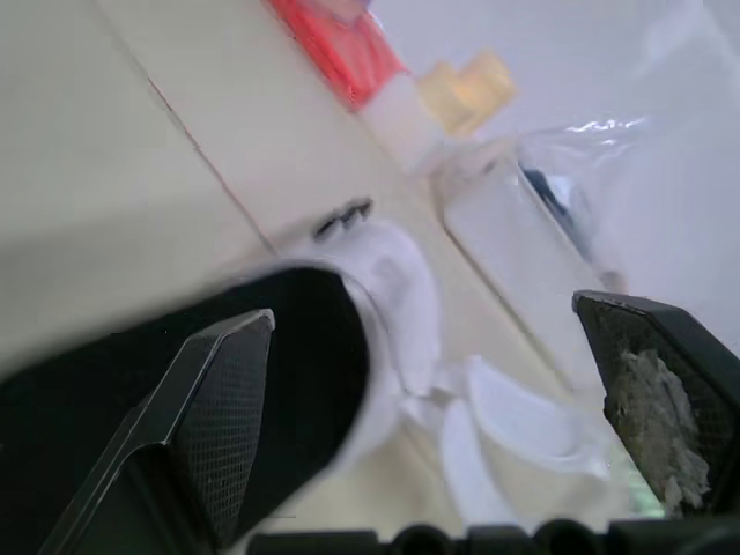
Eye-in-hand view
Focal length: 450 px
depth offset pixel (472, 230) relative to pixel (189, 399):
376 mm.
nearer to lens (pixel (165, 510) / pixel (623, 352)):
Pixel (165, 510).
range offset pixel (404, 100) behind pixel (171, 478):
386 mm.
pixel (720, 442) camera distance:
61 mm.
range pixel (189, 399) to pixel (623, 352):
75 mm.
